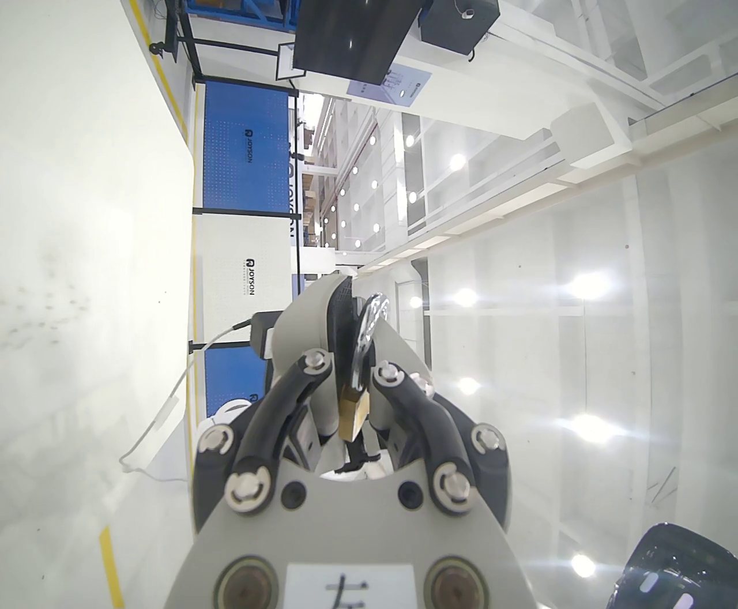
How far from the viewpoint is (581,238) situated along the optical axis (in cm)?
386.0

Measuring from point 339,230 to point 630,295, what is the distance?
568.8cm

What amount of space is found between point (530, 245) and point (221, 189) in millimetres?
4376

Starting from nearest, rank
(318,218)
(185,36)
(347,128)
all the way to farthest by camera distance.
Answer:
(185,36) < (347,128) < (318,218)

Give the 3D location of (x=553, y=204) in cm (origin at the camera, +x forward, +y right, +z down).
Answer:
(400.6, 292.4, -149.7)

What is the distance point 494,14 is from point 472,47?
0.338 m

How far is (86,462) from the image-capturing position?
0.831 ft

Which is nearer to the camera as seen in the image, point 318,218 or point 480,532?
point 480,532

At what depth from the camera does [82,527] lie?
0.239 metres

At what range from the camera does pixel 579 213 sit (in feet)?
12.722

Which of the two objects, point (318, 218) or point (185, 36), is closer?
point (185, 36)

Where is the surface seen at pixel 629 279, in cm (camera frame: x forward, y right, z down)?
(349.7, 364.8, -33.5)

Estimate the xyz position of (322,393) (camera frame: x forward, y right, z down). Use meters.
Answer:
(0.094, -0.012, 0.030)

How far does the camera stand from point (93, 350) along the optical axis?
268 mm

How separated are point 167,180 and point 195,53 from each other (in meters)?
3.157

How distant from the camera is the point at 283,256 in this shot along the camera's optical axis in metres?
2.999

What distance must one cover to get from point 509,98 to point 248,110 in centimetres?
298.3

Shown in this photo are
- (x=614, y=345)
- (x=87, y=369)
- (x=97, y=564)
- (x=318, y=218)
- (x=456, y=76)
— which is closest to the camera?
(x=87, y=369)

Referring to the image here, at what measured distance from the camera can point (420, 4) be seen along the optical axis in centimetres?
168.6

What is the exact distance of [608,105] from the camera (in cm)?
311.3

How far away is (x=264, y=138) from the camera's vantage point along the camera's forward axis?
9.643ft

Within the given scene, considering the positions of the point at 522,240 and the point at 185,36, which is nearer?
the point at 185,36

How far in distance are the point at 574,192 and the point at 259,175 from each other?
170.83 inches
